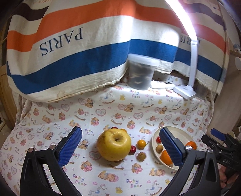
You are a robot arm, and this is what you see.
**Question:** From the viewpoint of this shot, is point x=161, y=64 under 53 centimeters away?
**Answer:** Yes

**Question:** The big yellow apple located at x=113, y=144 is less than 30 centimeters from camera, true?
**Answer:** Yes

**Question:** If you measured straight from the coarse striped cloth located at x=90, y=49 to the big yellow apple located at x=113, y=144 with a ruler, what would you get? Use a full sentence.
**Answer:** The big yellow apple located at x=113, y=144 lies at a distance from the coarse striped cloth located at x=90, y=49 of about 22.9 centimeters.

